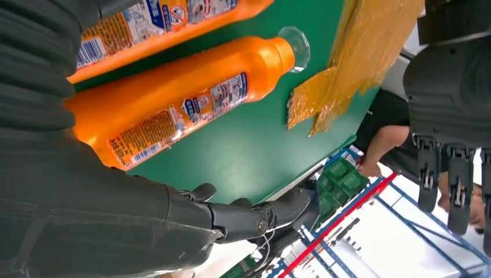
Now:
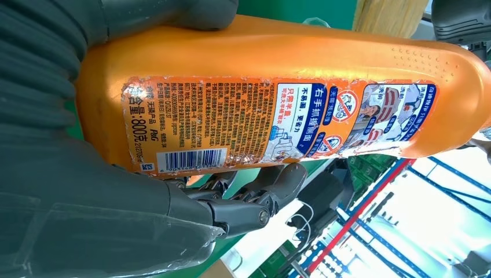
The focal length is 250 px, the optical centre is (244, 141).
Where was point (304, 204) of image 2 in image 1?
hidden
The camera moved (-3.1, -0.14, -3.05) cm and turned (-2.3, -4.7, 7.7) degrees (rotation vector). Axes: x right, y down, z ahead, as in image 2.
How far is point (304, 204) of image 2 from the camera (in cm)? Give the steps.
Same point in image 1: hidden, so can't triangulate
Depth ≈ 86.9 cm
